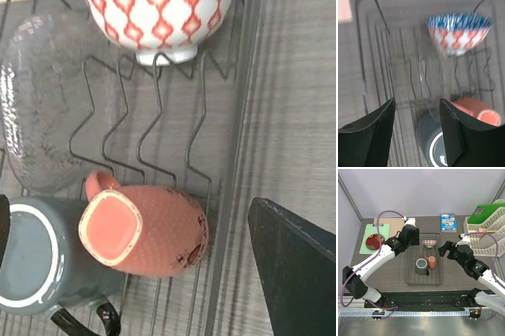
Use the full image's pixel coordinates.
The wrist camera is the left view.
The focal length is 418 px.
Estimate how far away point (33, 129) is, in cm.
29.1
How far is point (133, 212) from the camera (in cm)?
25.2
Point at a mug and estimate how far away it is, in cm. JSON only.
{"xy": [32, 260], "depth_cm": 28.4}
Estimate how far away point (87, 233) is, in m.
0.26
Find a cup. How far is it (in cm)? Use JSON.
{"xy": [149, 234], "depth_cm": 25.3}
